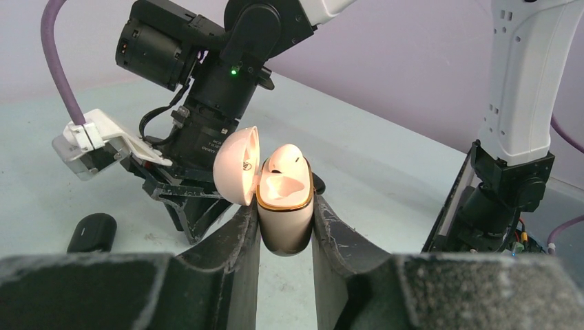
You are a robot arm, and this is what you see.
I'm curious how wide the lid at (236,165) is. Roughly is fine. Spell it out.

two centimetres

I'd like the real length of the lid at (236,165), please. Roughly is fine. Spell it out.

three centimetres

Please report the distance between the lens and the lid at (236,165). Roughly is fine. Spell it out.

eleven centimetres

